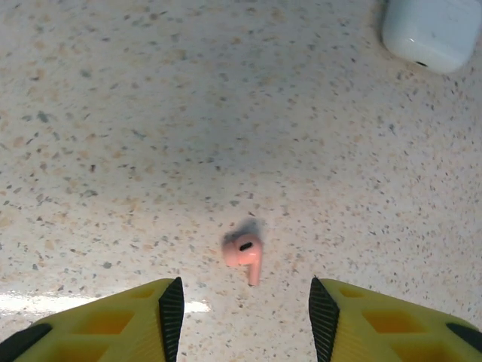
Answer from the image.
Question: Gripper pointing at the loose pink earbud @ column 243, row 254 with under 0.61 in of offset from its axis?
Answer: No.

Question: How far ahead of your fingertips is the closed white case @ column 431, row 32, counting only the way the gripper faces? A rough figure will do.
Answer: The closed white case @ column 431, row 32 lies ahead of the gripper tips, along the gripper axis, by 4 in.

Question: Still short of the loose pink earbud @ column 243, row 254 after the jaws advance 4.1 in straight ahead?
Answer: No.

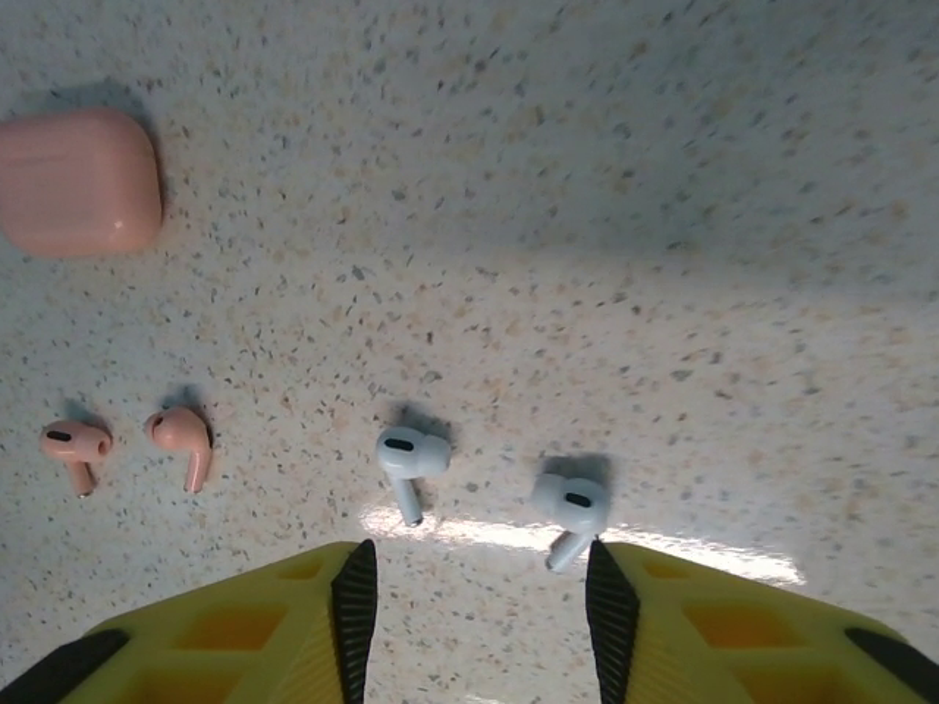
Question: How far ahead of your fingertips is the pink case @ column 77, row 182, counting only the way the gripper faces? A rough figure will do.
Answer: The pink case @ column 77, row 182 lies ahead of the gripper tips, along the gripper axis, by 4 in.

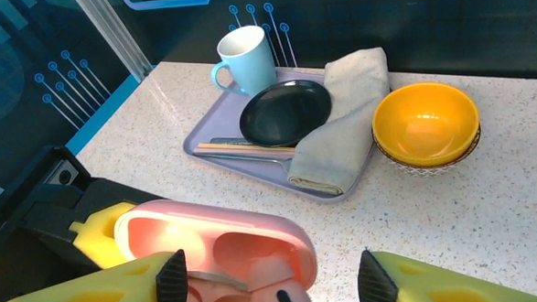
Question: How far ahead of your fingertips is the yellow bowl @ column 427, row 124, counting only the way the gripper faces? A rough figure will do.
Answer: The yellow bowl @ column 427, row 124 lies ahead of the gripper tips, along the gripper axis, by 13 in.

